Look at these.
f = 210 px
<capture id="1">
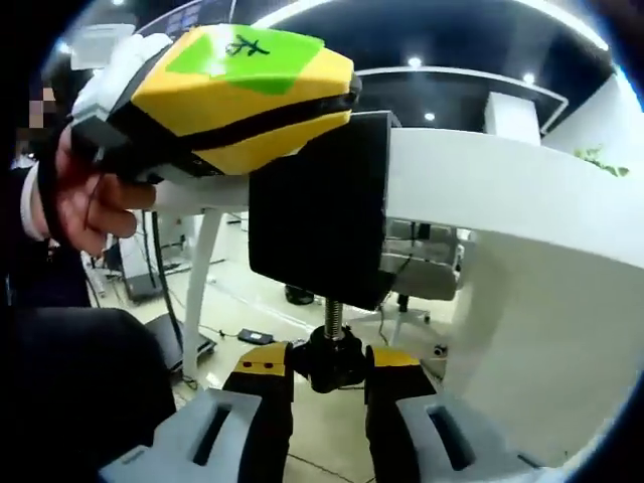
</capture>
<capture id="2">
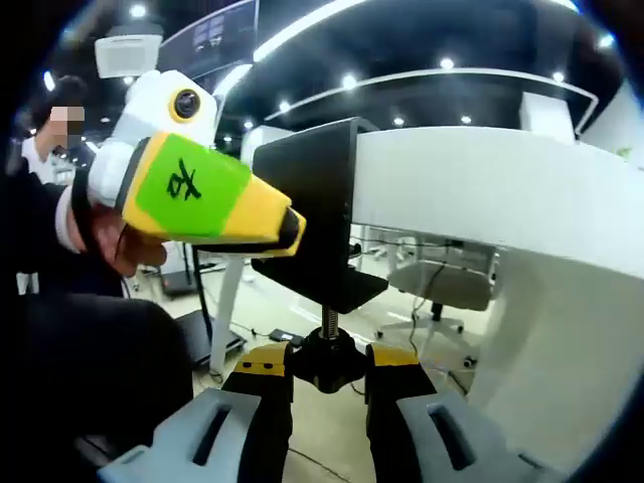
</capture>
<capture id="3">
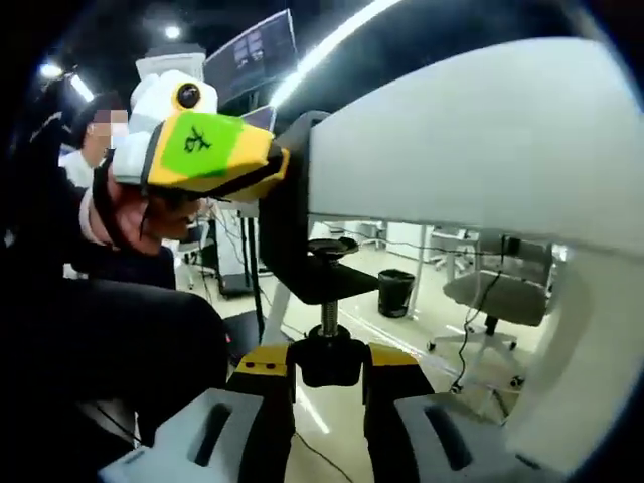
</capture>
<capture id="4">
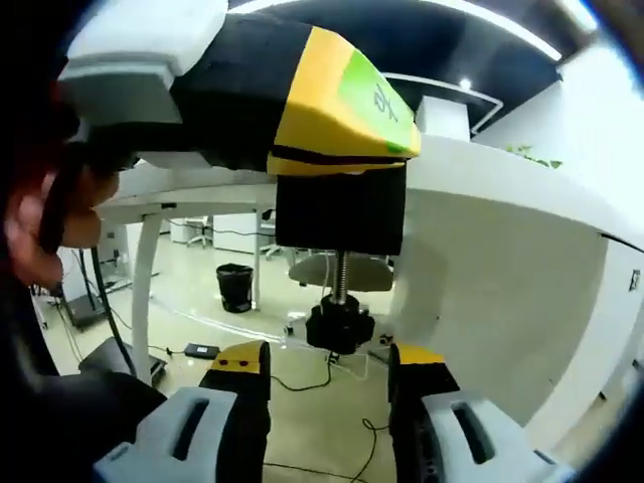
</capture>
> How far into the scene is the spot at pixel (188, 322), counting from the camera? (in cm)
The spot at pixel (188, 322) sits about 104 centimetres away.
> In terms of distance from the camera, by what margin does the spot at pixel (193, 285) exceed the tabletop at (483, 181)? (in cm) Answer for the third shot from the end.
The spot at pixel (193, 285) is farther by 138 centimetres.
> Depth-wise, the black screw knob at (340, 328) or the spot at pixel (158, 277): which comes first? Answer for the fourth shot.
The black screw knob at (340, 328) is closer.
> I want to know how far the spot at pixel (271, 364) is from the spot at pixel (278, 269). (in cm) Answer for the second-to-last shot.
It's about 4 centimetres.
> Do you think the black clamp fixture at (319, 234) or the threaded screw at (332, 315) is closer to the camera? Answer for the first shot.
It looks like the black clamp fixture is nearer.
